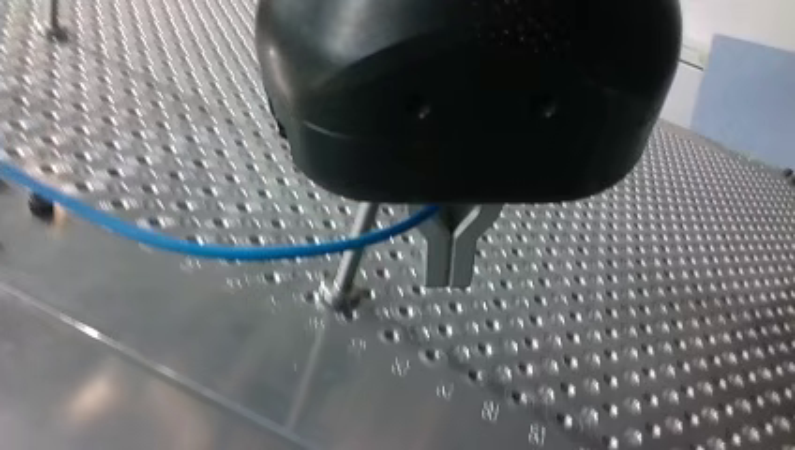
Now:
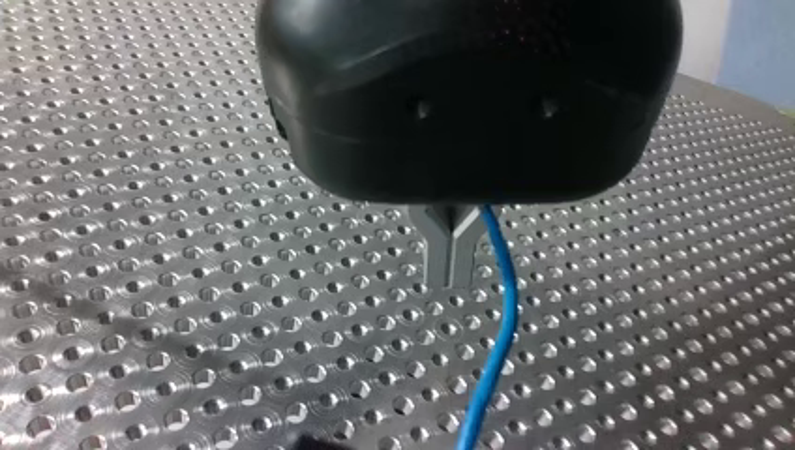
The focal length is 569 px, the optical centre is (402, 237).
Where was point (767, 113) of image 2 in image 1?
[716, 145]
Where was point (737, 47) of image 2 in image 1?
[705, 119]
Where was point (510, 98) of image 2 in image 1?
on the gripper
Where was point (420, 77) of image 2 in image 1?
on the gripper
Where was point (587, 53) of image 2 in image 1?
on the gripper
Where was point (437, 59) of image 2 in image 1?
on the gripper
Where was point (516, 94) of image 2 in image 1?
on the gripper
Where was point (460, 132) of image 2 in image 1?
on the gripper
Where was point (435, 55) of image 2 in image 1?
on the gripper
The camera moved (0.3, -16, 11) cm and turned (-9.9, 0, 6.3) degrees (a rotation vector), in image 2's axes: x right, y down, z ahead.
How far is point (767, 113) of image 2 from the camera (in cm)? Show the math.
Same point in image 1: (716, 145)
Lens distortion: small
Without the rotation = (716, 145) rotated by (9.9, 0, -6.3) degrees = (714, 4)
Parallax in y = 4 - 113 = -109 px
Pixels from centre = 4 - 237 = -233 px
Depth = (focal length * move down - pixels from centre * move ahead) / parallax = (569 * (-16) - (-233) * 11) / (-109) = (-9104 - (-2563)) / (-109) = -6541 / (-109) = 60.0 cm
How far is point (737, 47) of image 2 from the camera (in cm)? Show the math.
Same point in image 1: (705, 119)
Lens distortion: small
Without the rotation = (705, 119) rotated by (9.9, 0, -6.3) degrees = (702, -24)
Parallax in y = -24 - 47 = -71 px
Pixels from centre = -24 - 237 = -261 px
Depth = (focal length * move down - pixels from centre * move ahead) / parallax = (569 * (-16) - (-261) * 11) / (-71) = (-9104 - (-2871)) / (-71) = -6233 / (-71) = 87.8 cm
